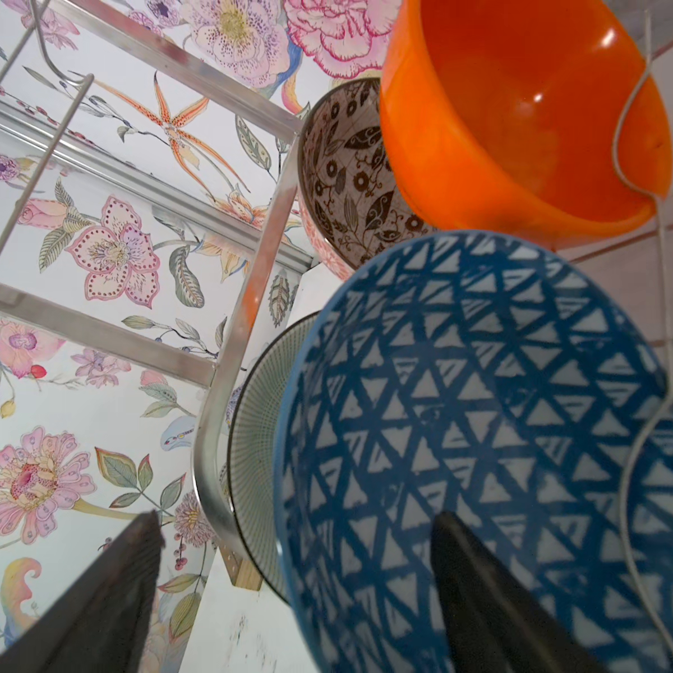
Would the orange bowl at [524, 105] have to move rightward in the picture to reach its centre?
no
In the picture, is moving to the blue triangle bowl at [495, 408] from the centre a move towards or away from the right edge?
towards
